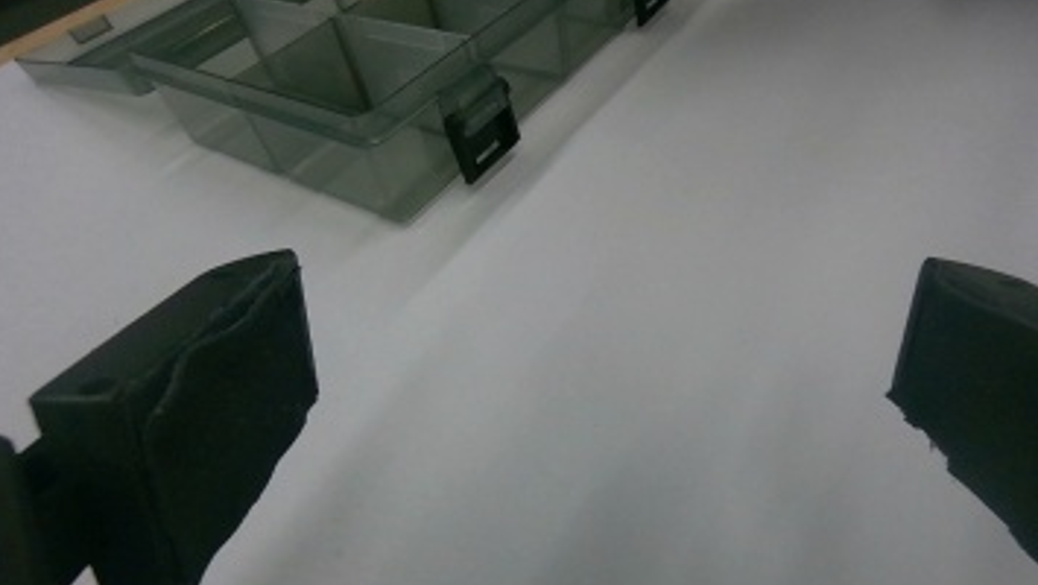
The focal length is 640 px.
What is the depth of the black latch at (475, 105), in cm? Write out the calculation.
Physical size ≈ 3.1 cm
Opposite edges: (468, 73), (490, 165)
Size in pixels = √((490 - 468)² + (165 - 73)²) = 95 px
Distance = focal length · physical size / size in pixels = 640 · 3.1 / 95 = 20.9 cm
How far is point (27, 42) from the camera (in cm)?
41.6
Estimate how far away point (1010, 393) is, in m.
0.071
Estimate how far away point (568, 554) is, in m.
0.131
